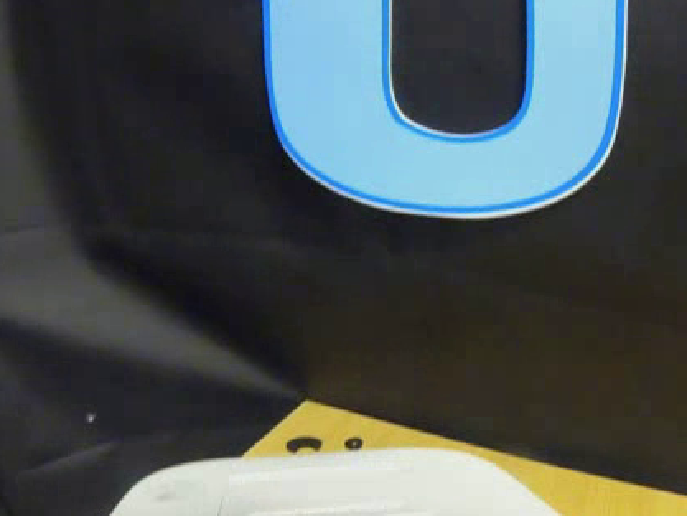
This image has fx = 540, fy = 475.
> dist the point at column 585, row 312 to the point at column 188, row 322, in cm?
47.5 cm
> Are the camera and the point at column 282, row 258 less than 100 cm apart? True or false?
true
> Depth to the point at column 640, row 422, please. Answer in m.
0.471 m
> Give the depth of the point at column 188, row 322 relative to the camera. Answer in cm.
66.1 cm
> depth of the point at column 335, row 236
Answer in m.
0.511 m
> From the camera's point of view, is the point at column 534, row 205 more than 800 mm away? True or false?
false
